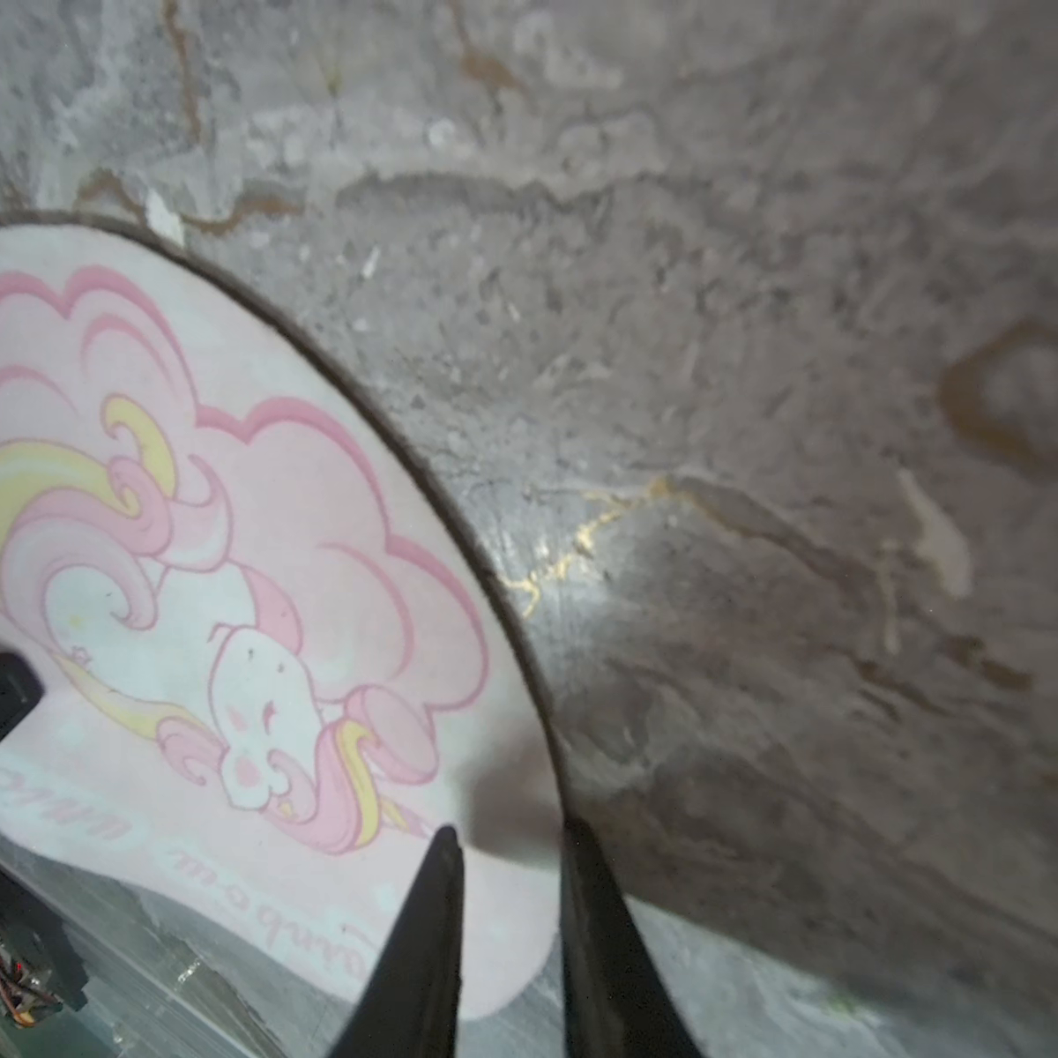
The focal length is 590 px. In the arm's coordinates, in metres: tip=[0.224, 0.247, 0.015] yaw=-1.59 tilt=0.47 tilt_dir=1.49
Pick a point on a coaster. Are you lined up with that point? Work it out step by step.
Coaster: pixel (159, 516)
Going straight down, the gripper lands at: (539, 830)
Gap right in the image ≈ -0.079 m
Gap up in the image ≈ 0.039 m
Image right, in the arm's axes = (cos(yaw), sin(yaw)) = (cos(-1.59), sin(-1.59)) = (-0.019, -1.000)
Image up, in the arm's axes = (-sin(yaw), cos(yaw)) = (1.000, -0.019)
Move = gap right × image right + gap up × image up = -0.079 × (-0.019, -1.000) + 0.039 × (1.000, -0.019) = (0.041, 0.078) m
New position = tip + move = (0.224, 0.247) + (0.041, 0.078) = (0.265, 0.325) m
Distance to move = √(0.041² + 0.078²) = 0.088 m
Lined up (within 0.02 m)? 0.088 ≥ 0.02, so no
